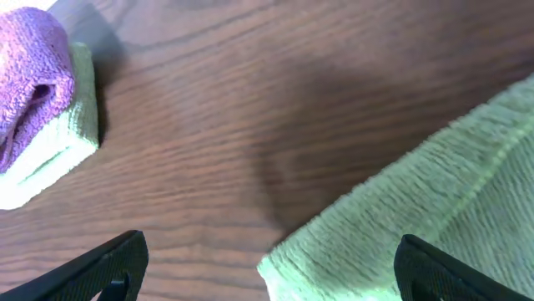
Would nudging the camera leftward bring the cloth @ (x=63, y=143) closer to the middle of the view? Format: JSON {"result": "yes"}
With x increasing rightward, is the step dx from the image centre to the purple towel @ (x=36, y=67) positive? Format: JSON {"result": "no"}
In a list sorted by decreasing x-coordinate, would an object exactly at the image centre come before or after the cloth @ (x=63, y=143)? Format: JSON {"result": "before"}
